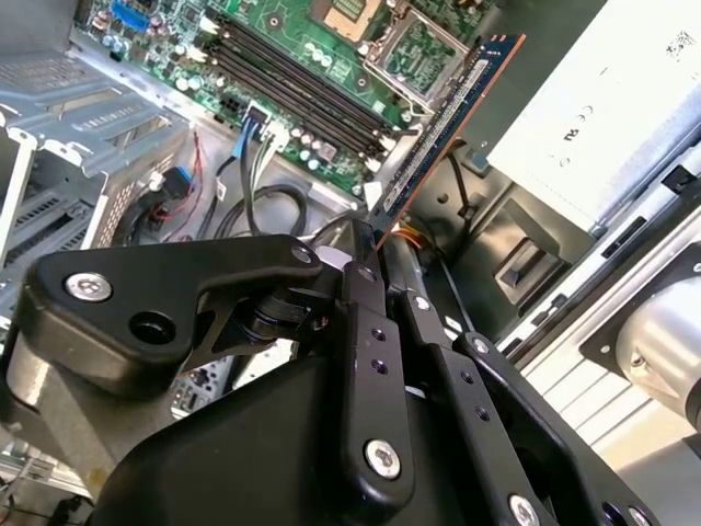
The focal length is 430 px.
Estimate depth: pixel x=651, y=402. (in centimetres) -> It's about 54.7 centimetres away.
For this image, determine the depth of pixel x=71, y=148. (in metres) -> 0.211 metres or so.
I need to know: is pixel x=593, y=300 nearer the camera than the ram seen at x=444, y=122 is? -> No.
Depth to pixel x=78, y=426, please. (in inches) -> Estimated at 2.5 inches.
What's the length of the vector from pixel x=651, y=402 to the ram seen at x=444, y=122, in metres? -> Roughly 0.580 metres.
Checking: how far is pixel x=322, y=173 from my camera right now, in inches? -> Approximately 14.3 inches.
